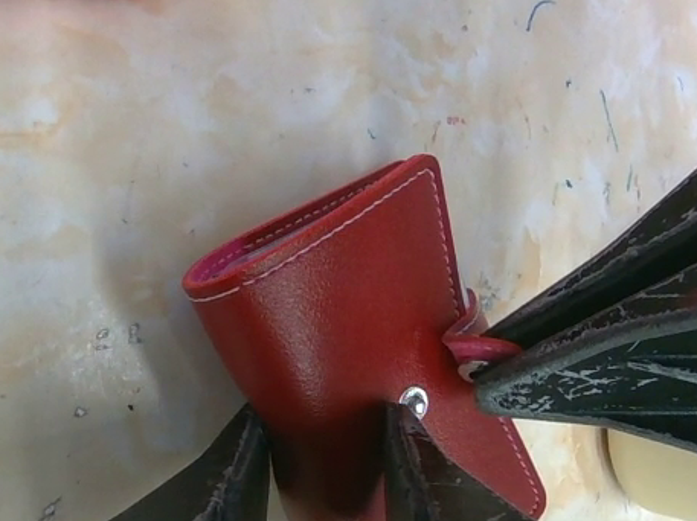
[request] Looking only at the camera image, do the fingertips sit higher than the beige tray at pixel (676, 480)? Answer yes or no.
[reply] yes
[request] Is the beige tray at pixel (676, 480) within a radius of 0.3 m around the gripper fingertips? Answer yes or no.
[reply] yes
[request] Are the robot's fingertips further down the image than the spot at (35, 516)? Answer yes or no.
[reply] no
